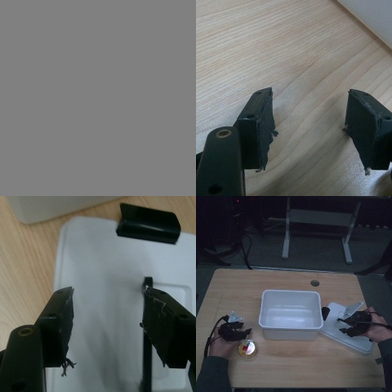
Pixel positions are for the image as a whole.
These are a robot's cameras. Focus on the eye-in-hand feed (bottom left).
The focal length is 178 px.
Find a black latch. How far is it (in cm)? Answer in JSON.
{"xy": [148, 223], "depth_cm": 17.7}
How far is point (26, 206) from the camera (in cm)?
16.8
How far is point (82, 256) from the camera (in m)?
0.168
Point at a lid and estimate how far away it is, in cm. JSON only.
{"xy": [102, 304], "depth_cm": 16.9}
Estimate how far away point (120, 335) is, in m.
0.170
